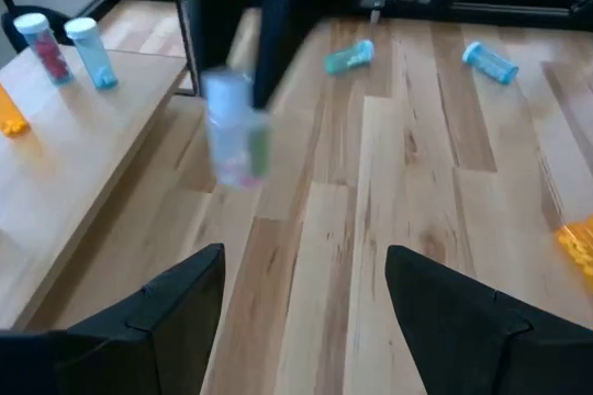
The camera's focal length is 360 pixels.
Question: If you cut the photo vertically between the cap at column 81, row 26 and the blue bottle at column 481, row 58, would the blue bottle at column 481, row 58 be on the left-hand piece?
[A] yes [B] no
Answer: B

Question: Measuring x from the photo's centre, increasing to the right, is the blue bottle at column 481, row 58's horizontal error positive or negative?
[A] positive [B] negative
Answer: A

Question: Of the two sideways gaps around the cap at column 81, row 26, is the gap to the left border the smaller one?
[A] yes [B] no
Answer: A

